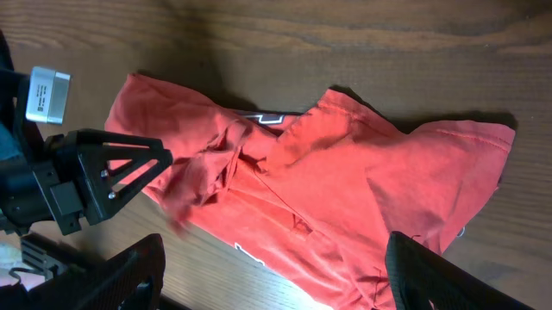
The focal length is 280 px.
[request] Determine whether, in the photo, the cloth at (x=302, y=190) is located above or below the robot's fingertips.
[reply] above
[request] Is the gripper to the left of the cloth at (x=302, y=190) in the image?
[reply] yes
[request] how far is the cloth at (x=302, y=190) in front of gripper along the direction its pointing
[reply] 0.170 m
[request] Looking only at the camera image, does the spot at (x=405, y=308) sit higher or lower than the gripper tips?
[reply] lower
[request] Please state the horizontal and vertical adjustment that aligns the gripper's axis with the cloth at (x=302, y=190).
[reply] 0.028 m to the right, then 0.080 m down
